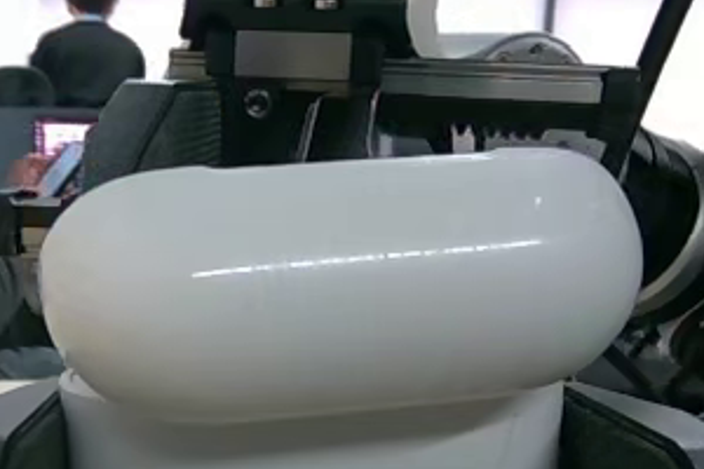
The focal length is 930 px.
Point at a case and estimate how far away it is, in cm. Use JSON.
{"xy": [317, 395], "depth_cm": 8.1}
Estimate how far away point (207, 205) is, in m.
0.081
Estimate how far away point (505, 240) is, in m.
0.080
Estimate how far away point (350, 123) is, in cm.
16.2
